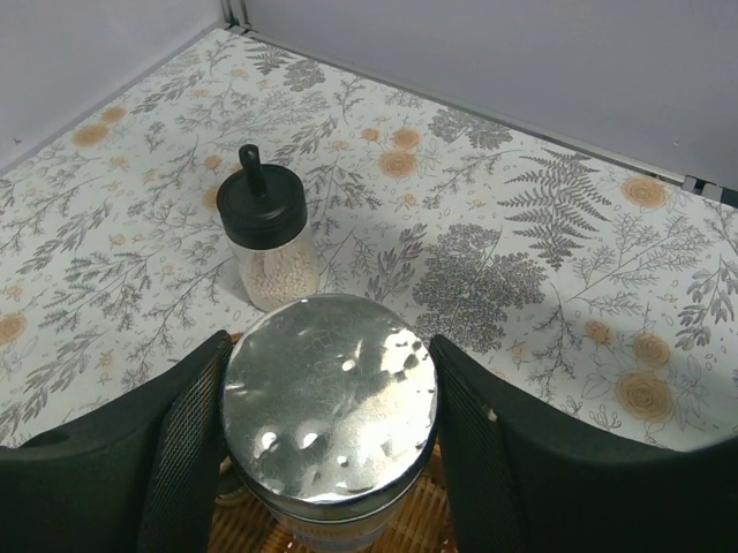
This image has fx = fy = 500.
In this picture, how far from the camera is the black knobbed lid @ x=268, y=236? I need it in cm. Approx. 33.5 centimeters.
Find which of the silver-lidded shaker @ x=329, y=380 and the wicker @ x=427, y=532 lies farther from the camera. The wicker.
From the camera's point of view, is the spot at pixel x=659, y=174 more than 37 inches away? No.
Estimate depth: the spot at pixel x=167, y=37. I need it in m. Approx. 0.663 meters.
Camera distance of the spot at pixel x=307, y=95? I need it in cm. Approx. 58.8 centimeters.
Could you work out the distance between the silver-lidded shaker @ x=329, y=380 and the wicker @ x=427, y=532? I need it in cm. Approx. 23.4 centimeters.
